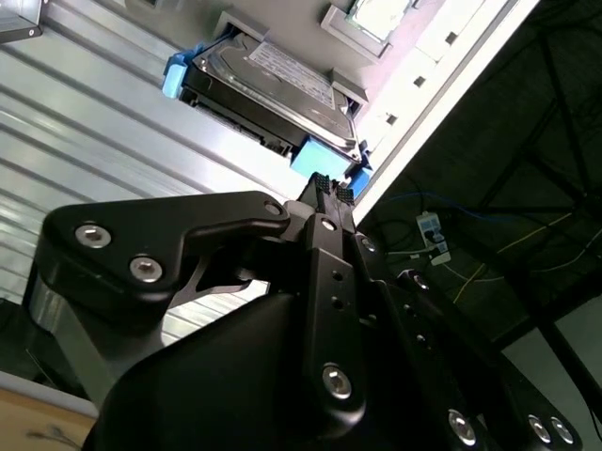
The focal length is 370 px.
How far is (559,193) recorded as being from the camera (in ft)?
4.102

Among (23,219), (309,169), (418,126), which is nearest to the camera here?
(309,169)

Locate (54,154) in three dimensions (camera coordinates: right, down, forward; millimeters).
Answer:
(-249, -70, 374)

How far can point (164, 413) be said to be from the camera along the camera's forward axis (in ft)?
0.176

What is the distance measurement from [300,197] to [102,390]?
10.8cm

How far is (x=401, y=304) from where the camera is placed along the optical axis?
0.094m

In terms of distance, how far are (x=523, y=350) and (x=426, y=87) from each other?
1.691 metres

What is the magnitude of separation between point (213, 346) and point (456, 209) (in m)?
1.372

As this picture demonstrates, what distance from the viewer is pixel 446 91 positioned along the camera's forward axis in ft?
1.068

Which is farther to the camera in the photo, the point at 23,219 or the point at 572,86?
the point at 572,86

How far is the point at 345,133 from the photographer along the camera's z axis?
21.1cm

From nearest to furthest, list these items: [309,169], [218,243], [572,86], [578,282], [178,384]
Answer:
1. [178,384]
2. [218,243]
3. [309,169]
4. [572,86]
5. [578,282]

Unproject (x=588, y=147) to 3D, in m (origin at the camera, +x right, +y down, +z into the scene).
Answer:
(0.912, -0.242, 1.162)

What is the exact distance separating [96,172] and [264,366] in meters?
0.383

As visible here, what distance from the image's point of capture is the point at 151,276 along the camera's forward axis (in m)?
0.071

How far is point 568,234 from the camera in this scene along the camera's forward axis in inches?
53.67

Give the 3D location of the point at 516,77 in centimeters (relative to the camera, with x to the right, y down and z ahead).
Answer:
(63.3, -42.7, 107.4)

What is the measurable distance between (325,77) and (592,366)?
1622 mm

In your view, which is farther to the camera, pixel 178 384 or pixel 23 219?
pixel 23 219

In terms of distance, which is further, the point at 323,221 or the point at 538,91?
the point at 538,91

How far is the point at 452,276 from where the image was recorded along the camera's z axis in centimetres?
148.4

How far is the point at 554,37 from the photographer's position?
1015 millimetres

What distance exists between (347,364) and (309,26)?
29.0 cm
